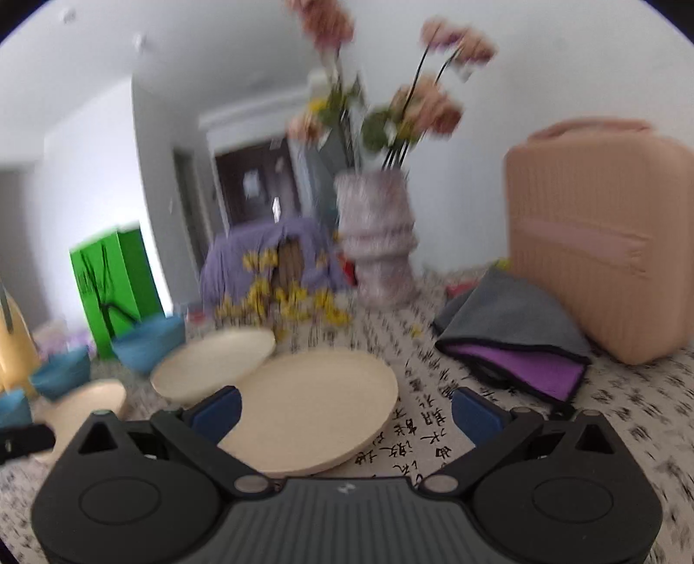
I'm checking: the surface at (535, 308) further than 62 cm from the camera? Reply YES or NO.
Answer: NO
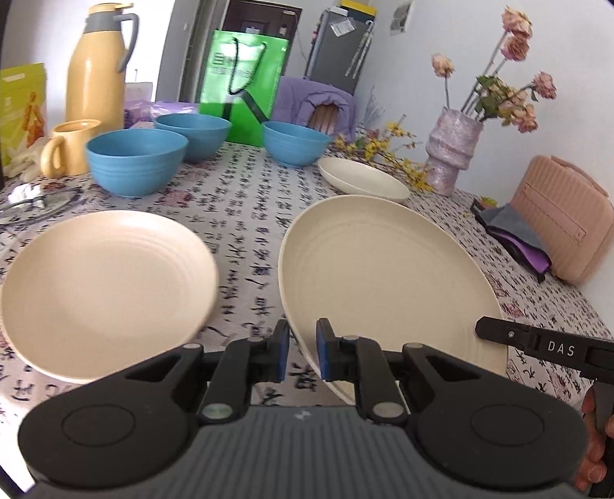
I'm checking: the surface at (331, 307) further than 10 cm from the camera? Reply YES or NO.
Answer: YES
